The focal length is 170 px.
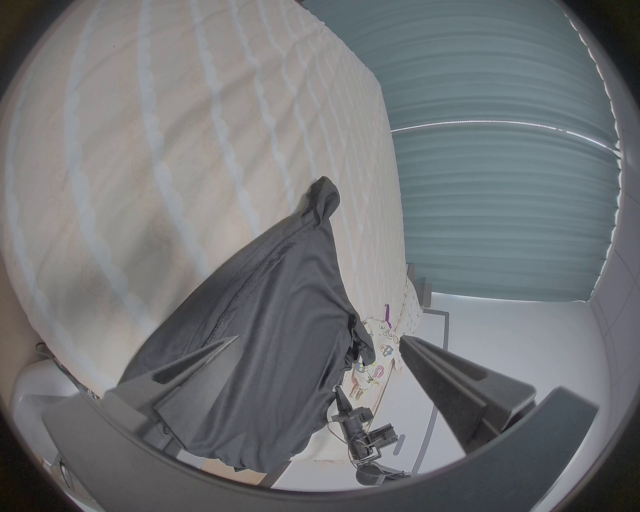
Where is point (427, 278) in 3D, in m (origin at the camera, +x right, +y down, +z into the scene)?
(1.241, 0.265, 1.775)

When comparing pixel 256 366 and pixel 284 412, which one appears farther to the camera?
pixel 284 412

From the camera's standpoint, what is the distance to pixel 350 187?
40.9 cm

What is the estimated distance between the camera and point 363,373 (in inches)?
19.34

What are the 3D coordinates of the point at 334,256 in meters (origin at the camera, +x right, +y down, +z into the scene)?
(0.030, 0.001, 0.345)

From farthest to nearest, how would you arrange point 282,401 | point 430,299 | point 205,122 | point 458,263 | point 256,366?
point 430,299, point 458,263, point 282,401, point 256,366, point 205,122

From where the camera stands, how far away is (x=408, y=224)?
5.076 feet

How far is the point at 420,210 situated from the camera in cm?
140.2

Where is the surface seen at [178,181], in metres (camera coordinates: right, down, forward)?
(-0.129, -0.068, 0.124)

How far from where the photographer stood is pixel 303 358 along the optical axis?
11.27 inches

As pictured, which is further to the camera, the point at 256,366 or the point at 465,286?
the point at 465,286

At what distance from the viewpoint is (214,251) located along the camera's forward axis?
0.526ft

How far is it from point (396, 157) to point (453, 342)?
1.679 metres

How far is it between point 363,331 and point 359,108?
2.358 ft

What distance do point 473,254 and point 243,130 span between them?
1946 mm

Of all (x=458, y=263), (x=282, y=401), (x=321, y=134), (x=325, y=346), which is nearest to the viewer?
(x=282, y=401)

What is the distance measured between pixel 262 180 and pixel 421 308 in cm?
188.7

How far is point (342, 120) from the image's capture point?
367 mm

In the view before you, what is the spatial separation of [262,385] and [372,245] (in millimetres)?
498

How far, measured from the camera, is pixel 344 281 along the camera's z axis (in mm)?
408

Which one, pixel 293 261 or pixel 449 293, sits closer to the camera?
pixel 293 261

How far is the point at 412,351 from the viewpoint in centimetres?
7.5

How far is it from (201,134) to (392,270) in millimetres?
971
